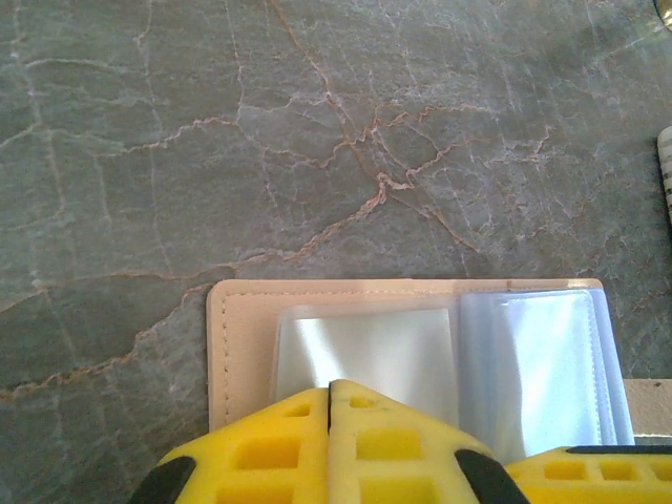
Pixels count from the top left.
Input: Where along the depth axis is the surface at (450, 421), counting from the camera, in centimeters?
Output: 12.2 centimeters.
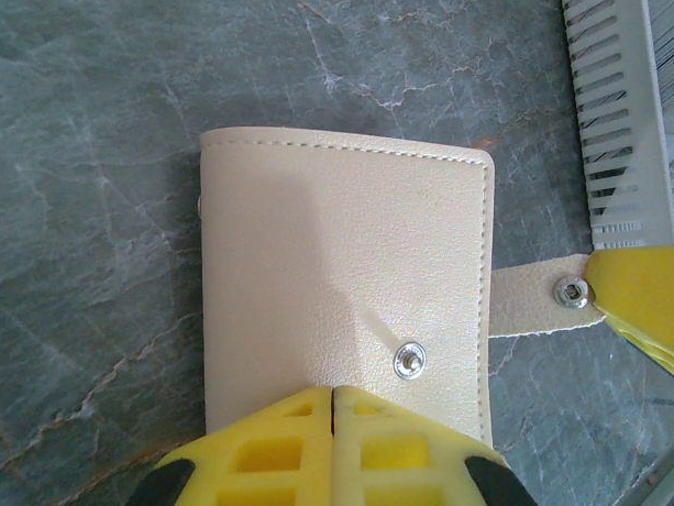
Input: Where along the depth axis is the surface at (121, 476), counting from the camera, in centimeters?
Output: 9.0 centimeters.
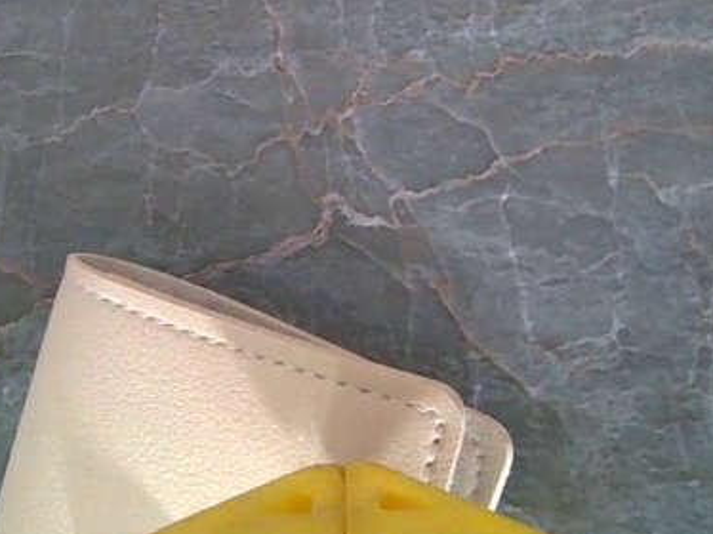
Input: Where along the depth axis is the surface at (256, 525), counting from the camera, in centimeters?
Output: 7.6 centimeters.
